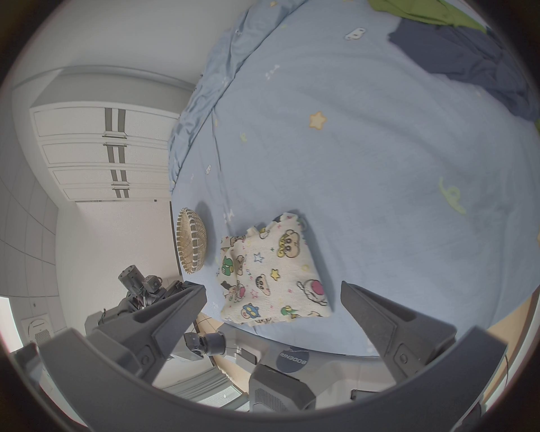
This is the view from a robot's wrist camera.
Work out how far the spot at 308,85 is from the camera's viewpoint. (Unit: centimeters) 23.1 cm
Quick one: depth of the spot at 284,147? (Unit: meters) 0.284 m
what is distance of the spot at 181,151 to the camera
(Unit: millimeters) 774 mm
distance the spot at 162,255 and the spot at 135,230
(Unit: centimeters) 69.6 cm
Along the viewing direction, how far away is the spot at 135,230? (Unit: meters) 1.828 m
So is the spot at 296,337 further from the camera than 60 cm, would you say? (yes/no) No
